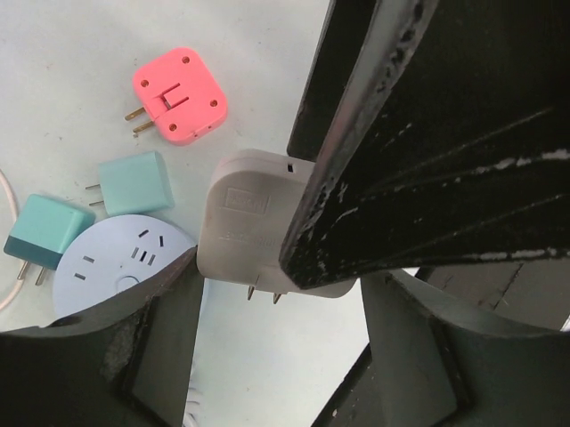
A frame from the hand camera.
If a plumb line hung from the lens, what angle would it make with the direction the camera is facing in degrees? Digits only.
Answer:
6
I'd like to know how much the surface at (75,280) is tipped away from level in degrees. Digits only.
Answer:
4
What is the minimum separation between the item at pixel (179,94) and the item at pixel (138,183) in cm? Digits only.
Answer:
1.3
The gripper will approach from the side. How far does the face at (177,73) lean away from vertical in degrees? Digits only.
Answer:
89
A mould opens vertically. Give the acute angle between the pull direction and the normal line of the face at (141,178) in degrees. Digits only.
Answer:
1
